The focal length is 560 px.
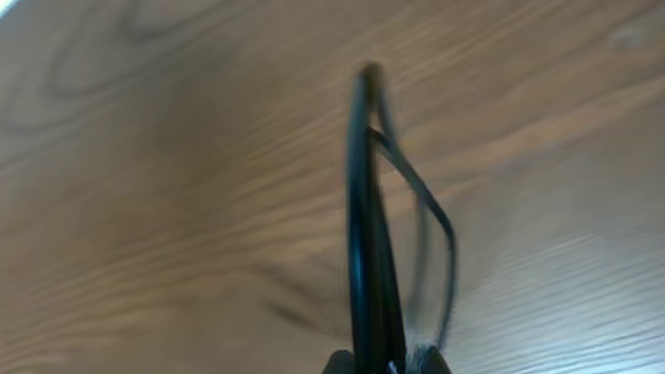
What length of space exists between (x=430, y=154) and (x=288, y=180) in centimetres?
11.5

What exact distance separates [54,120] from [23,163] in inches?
2.60

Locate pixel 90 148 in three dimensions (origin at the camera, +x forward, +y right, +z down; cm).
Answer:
(53.7, -22.2, -3.6)

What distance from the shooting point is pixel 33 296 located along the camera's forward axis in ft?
1.944

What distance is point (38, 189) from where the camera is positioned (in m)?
0.578

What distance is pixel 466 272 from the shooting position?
0.366 metres

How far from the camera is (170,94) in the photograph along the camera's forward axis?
19.11 inches

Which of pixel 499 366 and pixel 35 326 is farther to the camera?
pixel 35 326

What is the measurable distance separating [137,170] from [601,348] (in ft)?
1.301

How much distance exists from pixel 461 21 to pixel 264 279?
0.242 meters

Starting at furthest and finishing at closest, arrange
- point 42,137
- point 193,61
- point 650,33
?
point 42,137 → point 193,61 → point 650,33

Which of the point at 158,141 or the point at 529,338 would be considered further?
the point at 158,141

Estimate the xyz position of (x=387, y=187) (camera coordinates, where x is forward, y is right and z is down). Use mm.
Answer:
(391, 39, 1)

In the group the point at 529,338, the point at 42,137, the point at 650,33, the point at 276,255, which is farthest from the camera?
the point at 42,137

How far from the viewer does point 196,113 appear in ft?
1.550

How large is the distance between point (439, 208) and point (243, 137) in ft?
0.555

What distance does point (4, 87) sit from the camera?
23.44 inches

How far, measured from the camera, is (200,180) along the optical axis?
0.475 meters

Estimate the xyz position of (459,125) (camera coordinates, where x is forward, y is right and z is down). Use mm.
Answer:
(363, 84, -40)

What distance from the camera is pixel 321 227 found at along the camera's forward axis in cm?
41.9

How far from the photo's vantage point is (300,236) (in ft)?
1.407

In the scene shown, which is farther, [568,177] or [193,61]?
[193,61]

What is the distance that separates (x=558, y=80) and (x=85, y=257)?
0.450 m
